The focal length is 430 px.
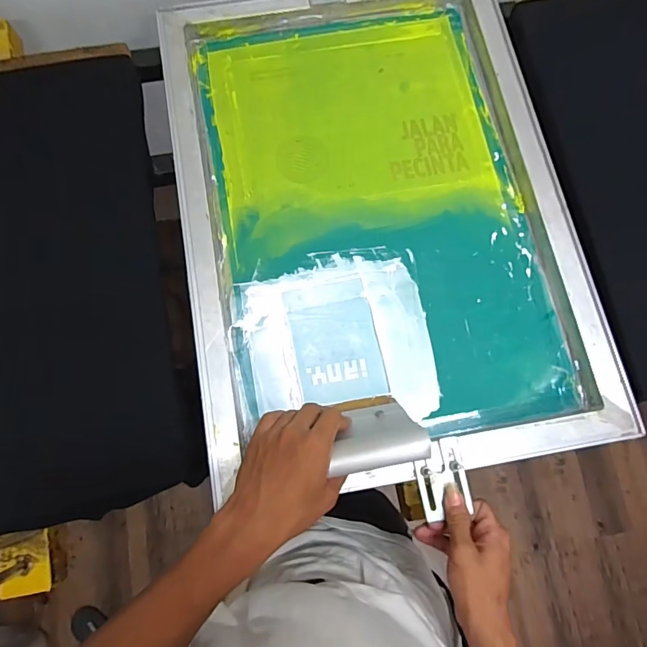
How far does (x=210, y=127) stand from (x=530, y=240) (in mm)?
448

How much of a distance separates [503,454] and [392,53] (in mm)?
554

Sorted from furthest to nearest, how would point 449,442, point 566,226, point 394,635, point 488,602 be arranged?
point 566,226 → point 449,442 → point 488,602 → point 394,635

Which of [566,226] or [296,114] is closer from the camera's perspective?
[566,226]

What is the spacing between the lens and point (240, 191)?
22.02 inches

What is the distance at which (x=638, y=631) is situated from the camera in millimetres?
1268

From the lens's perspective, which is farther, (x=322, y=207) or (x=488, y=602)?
(x=322, y=207)

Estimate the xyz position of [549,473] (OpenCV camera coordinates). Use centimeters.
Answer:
(69.7, 46.7, 132.2)

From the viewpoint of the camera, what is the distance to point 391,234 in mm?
546

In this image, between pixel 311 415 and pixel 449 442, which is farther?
pixel 449 442

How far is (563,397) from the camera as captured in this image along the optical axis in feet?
1.649

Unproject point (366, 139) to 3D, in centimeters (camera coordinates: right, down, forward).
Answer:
(5.8, -24.6, 58.4)

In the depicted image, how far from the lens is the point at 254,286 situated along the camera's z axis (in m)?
0.524

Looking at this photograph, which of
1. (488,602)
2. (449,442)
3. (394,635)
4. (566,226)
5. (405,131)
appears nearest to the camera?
(394,635)

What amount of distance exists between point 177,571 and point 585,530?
1414mm

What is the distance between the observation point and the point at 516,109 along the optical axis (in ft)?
1.878

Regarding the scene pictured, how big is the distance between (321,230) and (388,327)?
0.151 meters

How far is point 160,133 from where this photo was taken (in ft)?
2.109

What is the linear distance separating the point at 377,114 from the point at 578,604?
146.5 centimetres

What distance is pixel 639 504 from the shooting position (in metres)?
1.322

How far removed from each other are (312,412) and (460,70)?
0.533 meters

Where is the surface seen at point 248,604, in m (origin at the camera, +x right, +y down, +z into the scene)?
(-0.067, 0.252, 0.370)

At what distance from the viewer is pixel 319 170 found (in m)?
0.569
